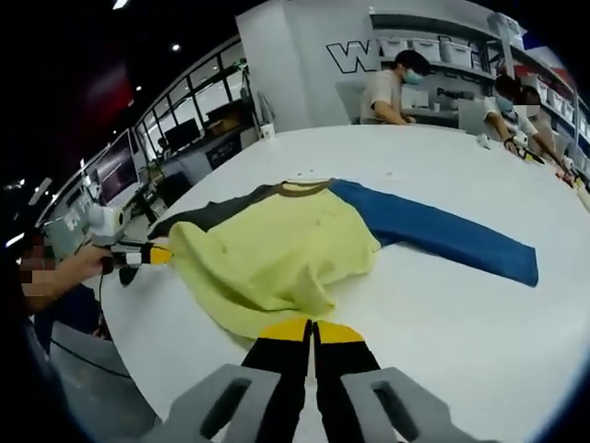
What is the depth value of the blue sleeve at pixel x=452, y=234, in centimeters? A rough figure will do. 24
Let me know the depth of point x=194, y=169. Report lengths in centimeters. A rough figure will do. 210
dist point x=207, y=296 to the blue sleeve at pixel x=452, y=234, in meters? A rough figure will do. 0.39
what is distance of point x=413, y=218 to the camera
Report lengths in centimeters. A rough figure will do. 29
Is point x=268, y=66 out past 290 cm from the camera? Nope.
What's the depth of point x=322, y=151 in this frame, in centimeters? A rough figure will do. 62
